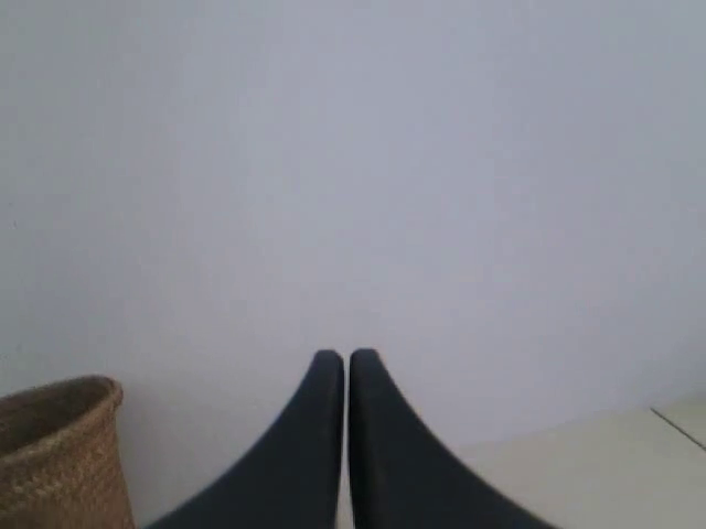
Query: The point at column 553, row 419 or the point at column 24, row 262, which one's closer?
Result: the point at column 24, row 262
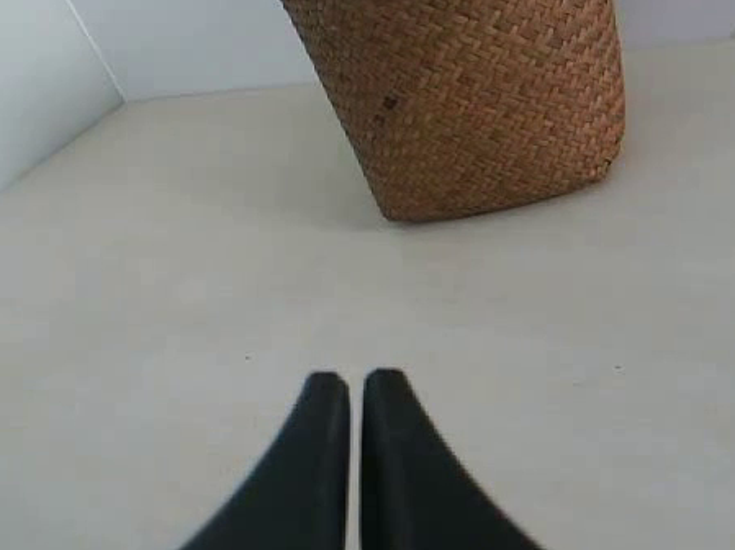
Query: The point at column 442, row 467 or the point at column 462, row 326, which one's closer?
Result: the point at column 442, row 467
